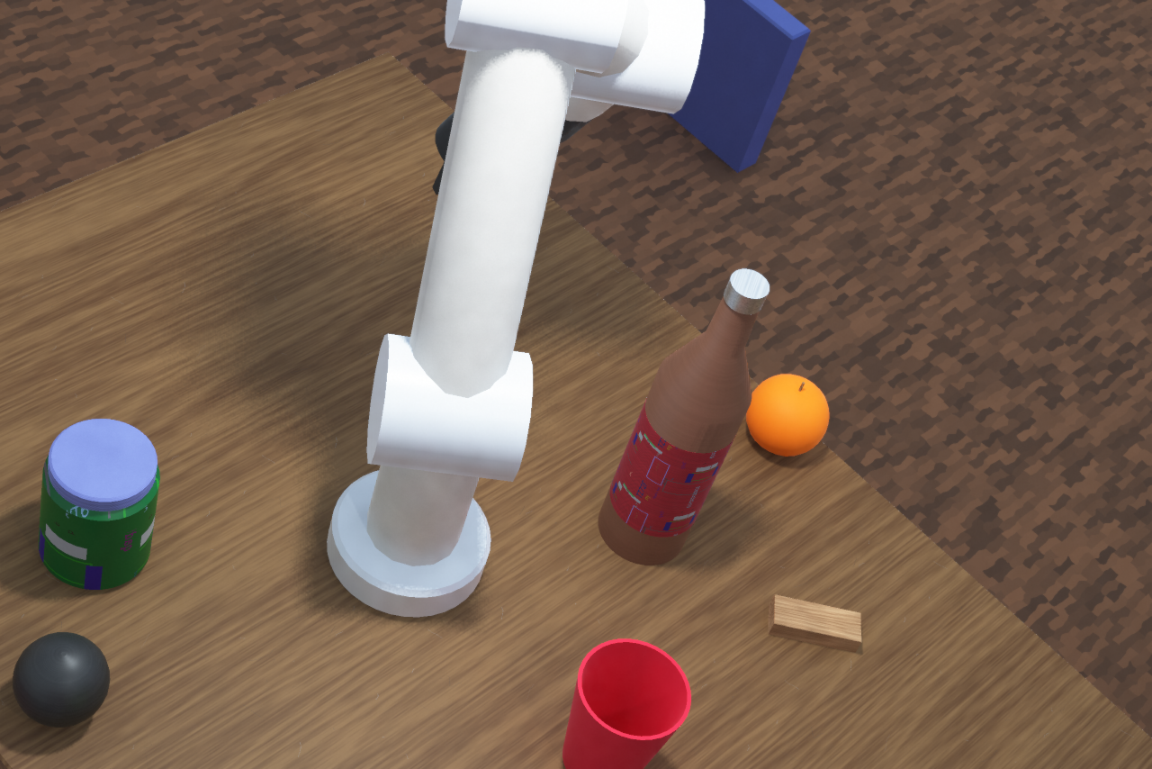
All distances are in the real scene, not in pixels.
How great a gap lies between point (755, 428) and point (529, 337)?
8.69 inches

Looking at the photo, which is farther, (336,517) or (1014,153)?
(1014,153)

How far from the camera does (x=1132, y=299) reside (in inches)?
136.59

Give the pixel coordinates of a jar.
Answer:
[98, 504]

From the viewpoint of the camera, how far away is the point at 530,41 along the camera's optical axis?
124.7 centimetres

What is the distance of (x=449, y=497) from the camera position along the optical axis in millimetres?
1440

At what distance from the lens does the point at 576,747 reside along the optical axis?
4.651 ft

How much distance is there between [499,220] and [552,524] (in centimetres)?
37.4

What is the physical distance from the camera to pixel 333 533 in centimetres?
150.5

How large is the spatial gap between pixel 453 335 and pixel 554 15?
0.798 ft

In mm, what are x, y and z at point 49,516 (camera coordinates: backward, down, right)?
(-1406, 96, -384)

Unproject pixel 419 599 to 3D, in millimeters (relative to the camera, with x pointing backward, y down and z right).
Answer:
(-1487, 166, -120)

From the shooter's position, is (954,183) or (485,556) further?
(954,183)

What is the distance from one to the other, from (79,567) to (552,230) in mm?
605

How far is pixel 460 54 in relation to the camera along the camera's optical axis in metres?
3.464

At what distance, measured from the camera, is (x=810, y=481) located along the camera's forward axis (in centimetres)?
170.6

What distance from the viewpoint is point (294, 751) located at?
55.41 inches

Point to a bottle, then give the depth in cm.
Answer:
(684, 432), 147.6 cm

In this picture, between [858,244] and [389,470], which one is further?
[858,244]
